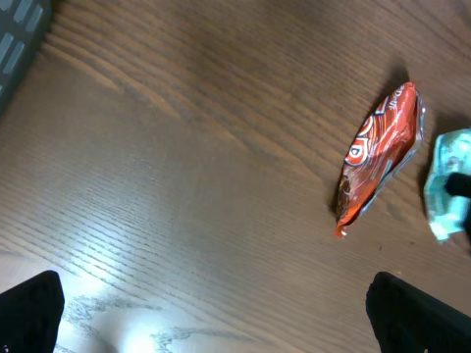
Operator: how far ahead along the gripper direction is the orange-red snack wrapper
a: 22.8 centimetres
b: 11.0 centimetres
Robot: a: 22.8 centimetres
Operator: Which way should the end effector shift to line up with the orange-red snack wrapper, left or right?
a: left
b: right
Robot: b: right
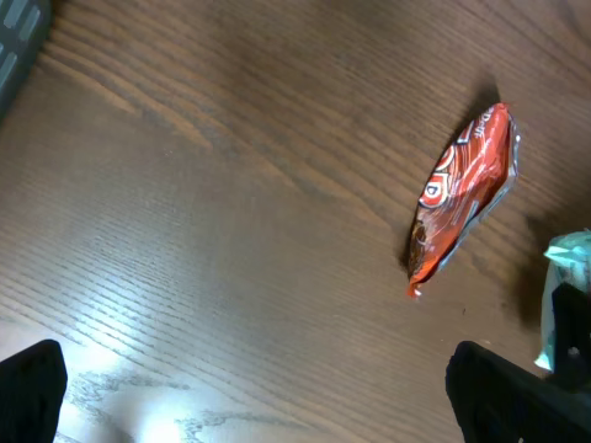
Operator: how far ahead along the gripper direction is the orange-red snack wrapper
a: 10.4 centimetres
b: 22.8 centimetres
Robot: b: 22.8 centimetres
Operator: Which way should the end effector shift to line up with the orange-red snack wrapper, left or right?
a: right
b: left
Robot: a: right
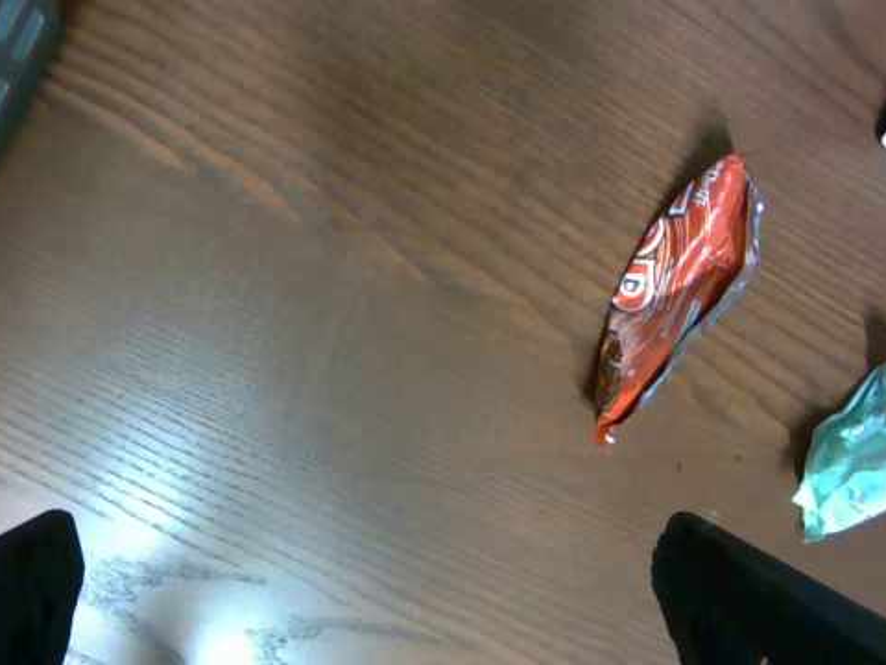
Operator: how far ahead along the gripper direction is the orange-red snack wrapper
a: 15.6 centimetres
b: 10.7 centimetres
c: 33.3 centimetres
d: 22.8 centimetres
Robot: d: 22.8 centimetres
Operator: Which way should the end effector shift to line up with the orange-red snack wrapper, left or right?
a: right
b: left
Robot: a: right
